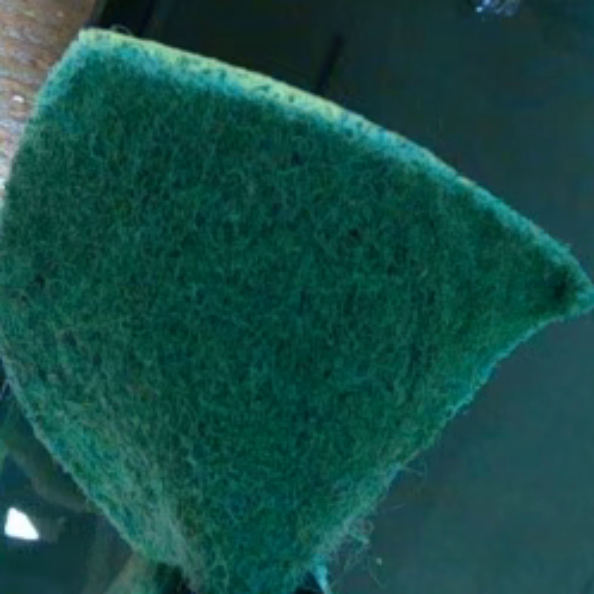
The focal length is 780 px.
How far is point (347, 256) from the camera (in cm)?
8.3
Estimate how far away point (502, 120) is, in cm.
16.0
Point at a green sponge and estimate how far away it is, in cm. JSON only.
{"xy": [268, 287], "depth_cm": 8.3}
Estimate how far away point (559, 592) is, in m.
0.193
